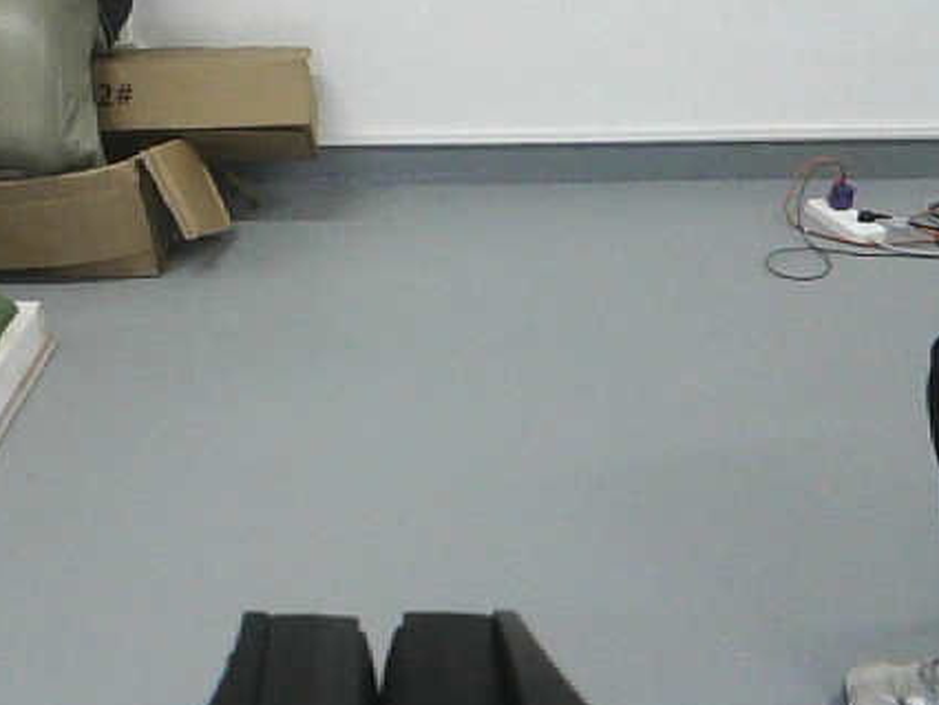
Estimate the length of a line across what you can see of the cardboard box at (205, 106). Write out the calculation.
Real size ≈ 23.8 cm
Endpoints: (204, 50), (206, 158)
Size in the image = √((206 − 204)² + (158 − 50)²) = 108 px
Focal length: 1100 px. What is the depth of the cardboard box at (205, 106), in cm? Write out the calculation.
Depth = focal length × real size / size in the image = 1100 × 23.8 / 108 = 242.4 cm
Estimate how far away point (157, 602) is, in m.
1.491
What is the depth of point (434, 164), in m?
2.813
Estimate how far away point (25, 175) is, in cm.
223.9
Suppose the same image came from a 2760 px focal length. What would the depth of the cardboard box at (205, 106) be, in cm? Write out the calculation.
Depth = focal length × real size / size in the image = 2760 × 23.8 / 108 = 608.2 cm
